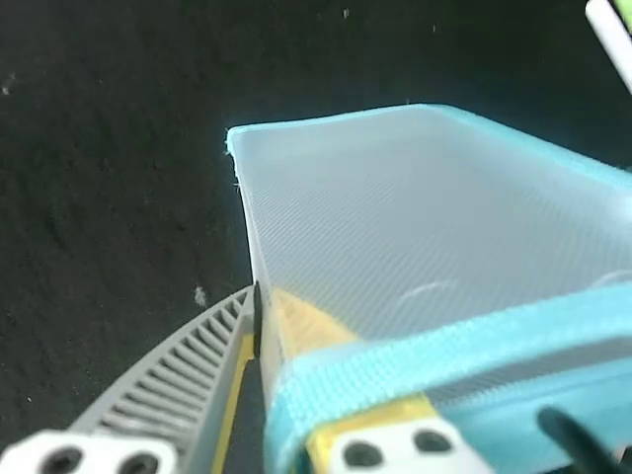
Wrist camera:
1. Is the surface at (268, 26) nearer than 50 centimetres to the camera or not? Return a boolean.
true
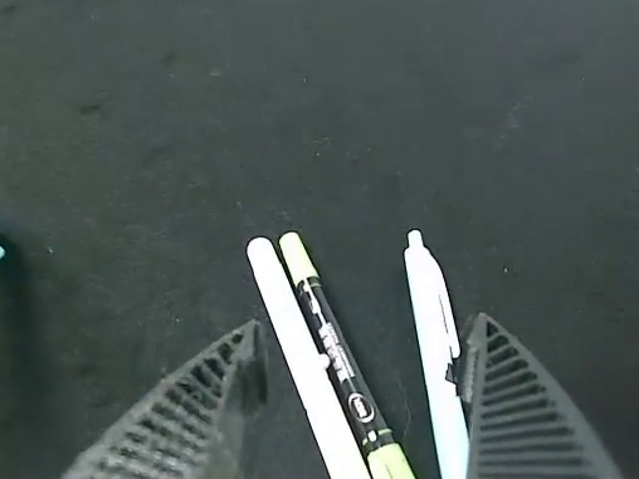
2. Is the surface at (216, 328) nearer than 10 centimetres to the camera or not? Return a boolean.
false
